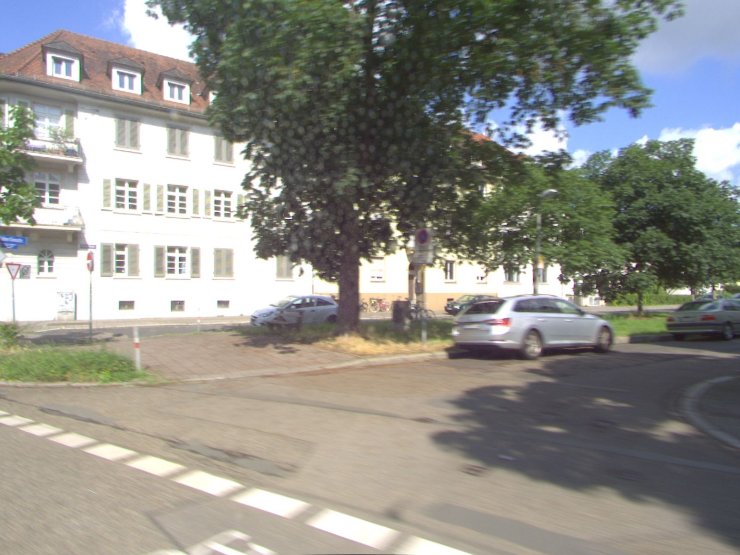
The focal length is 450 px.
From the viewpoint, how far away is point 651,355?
11335 millimetres

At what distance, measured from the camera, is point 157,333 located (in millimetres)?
16856

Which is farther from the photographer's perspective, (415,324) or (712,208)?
(712,208)

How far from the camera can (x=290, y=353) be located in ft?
35.8

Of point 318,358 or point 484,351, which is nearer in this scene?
point 318,358

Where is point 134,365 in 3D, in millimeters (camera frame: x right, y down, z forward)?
(-4595, 1647, 8699)

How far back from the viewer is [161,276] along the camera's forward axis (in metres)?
24.7

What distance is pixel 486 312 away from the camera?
10.3 m

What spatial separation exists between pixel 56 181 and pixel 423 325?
64.7 ft

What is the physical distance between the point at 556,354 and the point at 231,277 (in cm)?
2021

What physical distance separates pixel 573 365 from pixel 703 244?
1895 cm

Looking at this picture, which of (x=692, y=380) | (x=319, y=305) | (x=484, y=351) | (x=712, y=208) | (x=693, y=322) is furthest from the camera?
(x=712, y=208)

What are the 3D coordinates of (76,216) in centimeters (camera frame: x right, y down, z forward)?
(-1503, -301, 2280)

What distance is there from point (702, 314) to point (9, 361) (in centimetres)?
1967

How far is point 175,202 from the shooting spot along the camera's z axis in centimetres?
2977

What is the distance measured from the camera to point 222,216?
26747 millimetres

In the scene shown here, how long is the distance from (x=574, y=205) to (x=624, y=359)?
29.1ft

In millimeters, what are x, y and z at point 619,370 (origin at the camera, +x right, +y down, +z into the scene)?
(4853, 1748, 8965)

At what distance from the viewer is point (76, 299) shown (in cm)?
2250

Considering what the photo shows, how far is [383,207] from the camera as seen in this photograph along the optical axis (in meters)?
12.9

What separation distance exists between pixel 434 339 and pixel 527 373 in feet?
15.3

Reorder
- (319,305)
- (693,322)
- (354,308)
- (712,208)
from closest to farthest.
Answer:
(354,308) < (693,322) < (319,305) < (712,208)

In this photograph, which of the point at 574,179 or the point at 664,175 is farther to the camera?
the point at 664,175
